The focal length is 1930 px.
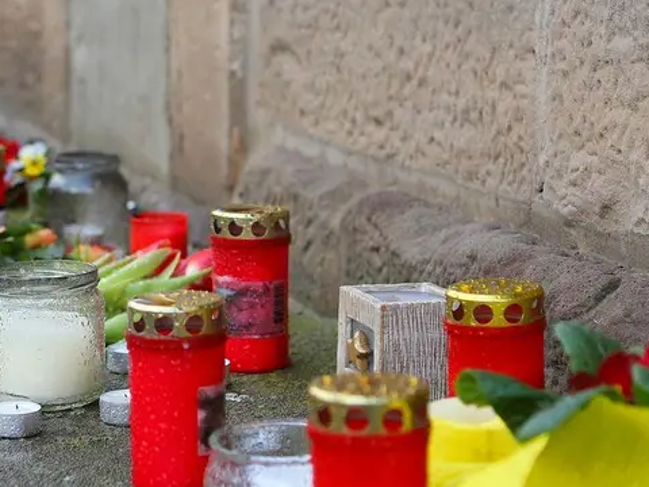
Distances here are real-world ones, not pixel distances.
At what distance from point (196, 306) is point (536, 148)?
2.15 feet

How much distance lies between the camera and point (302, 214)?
318 centimetres

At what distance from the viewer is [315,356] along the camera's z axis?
2.83 metres

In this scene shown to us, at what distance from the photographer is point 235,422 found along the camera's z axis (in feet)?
7.93

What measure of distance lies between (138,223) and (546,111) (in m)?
0.85

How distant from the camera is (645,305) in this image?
230 centimetres

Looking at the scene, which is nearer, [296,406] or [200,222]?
[296,406]

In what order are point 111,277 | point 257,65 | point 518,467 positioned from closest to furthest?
point 518,467, point 111,277, point 257,65

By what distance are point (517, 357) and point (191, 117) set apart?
1.73m

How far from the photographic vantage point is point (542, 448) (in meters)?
1.72

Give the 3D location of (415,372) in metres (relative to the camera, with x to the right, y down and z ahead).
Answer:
(0.11, 0.16, 2.37)

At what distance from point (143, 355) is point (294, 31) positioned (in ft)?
4.27

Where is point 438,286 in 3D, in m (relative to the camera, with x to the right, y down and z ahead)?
(0.15, 0.06, 2.64)

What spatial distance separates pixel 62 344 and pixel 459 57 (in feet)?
2.43

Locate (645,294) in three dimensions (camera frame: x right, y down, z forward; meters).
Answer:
(0.37, 0.06, 2.32)

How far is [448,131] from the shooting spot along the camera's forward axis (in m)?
2.86

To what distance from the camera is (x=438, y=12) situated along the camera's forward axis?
2862mm

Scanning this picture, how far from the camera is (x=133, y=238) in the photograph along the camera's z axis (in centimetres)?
319

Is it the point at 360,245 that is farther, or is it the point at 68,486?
the point at 360,245

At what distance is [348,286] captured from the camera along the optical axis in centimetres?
263

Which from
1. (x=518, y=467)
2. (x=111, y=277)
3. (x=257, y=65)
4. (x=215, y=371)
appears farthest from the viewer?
(x=257, y=65)

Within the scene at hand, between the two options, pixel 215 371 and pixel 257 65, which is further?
pixel 257 65

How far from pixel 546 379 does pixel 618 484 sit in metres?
0.65
